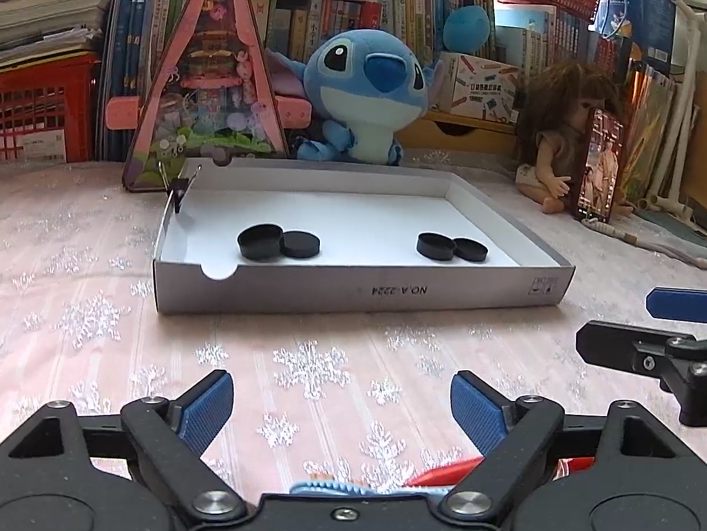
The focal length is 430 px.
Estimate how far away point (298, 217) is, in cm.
39.3
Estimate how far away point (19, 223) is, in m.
0.303
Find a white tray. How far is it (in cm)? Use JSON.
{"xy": [368, 214], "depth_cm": 42.6}
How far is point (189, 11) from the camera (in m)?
0.342
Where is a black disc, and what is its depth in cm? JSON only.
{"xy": [301, 245], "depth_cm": 32.6}
